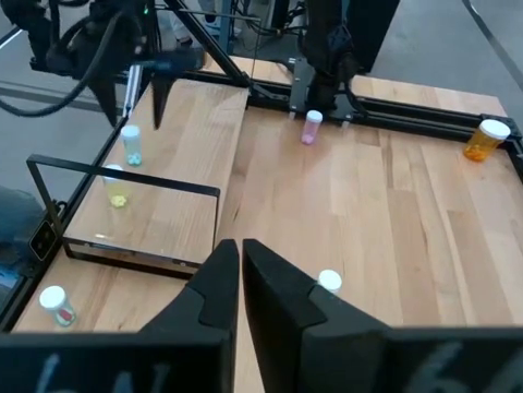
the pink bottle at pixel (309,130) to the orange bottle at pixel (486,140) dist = 316mm.
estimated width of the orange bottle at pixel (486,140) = 50mm.
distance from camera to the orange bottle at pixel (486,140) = 625mm.
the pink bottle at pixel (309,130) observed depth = 648mm.
